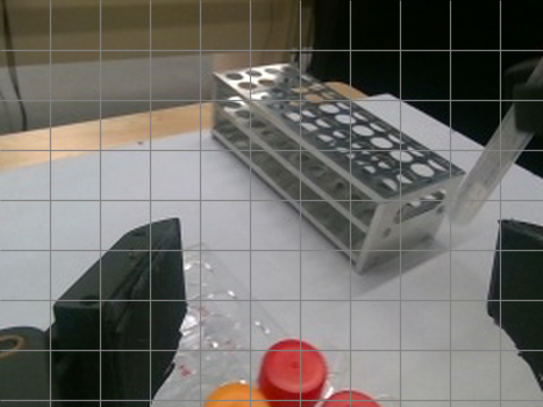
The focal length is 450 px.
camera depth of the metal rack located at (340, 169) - 13.6 in.
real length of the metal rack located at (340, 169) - 10.3 in.
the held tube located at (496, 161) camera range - 8.4 in.
